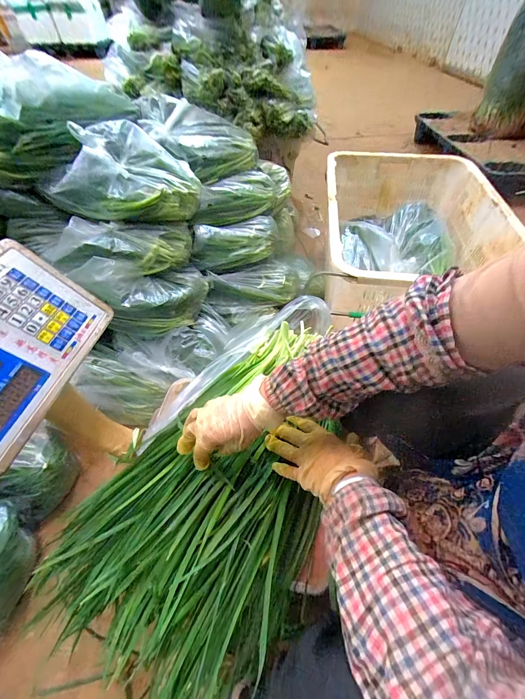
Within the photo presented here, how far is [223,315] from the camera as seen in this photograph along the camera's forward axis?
0.857 m

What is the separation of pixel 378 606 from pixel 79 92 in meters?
1.020

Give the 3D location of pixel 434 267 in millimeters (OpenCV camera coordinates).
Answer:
(478, -226, 792)

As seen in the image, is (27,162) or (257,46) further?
(257,46)

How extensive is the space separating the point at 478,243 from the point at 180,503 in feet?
3.202

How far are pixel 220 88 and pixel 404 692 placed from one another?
1.287m

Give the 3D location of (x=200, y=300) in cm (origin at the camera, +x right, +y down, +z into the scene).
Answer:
(-15.9, -12.5, 72.8)

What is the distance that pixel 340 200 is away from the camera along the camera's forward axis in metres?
1.092

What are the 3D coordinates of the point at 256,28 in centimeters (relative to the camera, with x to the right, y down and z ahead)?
(-1.9, -106.4, 94.4)

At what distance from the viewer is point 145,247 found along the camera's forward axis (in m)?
0.669

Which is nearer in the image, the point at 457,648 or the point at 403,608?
the point at 457,648

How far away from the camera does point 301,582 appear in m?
0.391

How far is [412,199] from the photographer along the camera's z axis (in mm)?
1048

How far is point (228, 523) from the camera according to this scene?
38.9 centimetres

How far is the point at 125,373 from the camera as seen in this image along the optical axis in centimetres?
68.2

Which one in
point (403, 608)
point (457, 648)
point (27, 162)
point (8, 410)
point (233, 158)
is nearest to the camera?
point (457, 648)

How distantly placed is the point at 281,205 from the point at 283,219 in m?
0.053

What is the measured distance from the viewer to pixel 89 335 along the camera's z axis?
1.281 ft

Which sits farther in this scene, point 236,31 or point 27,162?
point 236,31

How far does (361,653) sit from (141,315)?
0.654 m

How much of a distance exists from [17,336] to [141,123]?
68.6cm

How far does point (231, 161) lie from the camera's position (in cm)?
85.6

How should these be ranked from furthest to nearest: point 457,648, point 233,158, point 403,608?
point 233,158 > point 403,608 > point 457,648
